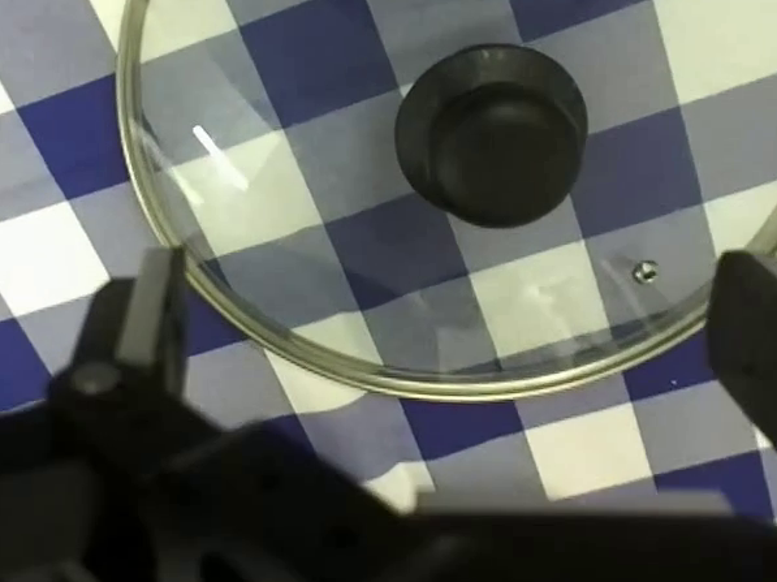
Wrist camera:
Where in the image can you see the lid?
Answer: column 496, row 14
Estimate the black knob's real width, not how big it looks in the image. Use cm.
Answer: Around 5.5cm
